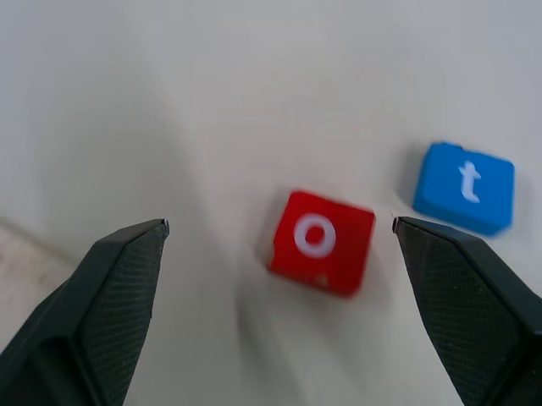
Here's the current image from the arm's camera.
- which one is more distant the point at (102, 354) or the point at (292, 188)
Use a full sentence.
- Of the point at (102, 354) and the point at (292, 188), the more remote from the camera is the point at (292, 188).
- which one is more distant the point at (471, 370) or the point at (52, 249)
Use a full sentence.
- Of the point at (471, 370) and the point at (52, 249), the more remote from the camera is the point at (52, 249).
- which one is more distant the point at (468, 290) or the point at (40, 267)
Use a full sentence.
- Of the point at (468, 290) and the point at (40, 267), the more remote from the camera is the point at (40, 267).
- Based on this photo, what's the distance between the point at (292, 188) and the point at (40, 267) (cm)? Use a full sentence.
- The vector from the point at (292, 188) to the point at (40, 267) has a length of 9.7 cm.
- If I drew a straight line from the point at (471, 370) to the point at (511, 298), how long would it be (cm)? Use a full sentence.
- The actual distance between the point at (471, 370) and the point at (511, 298) is close to 1.8 cm.
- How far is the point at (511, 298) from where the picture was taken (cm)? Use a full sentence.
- The camera is separated from the point at (511, 298) by 6.1 cm.
